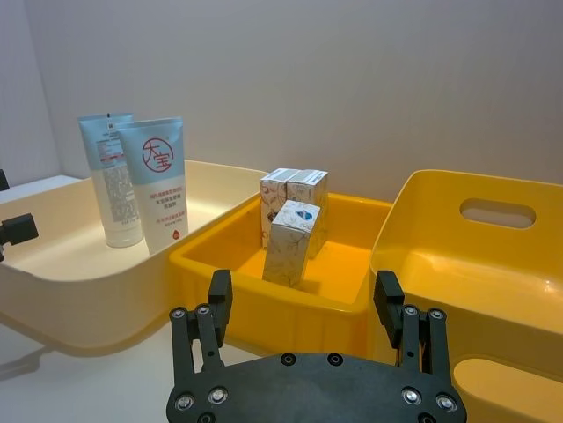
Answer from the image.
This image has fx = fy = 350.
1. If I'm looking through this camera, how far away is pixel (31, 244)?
43.8 centimetres.
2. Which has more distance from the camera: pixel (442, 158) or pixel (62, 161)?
Pixel (62, 161).
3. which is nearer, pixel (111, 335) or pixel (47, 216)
Pixel (111, 335).
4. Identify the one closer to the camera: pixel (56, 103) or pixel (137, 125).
Pixel (137, 125).
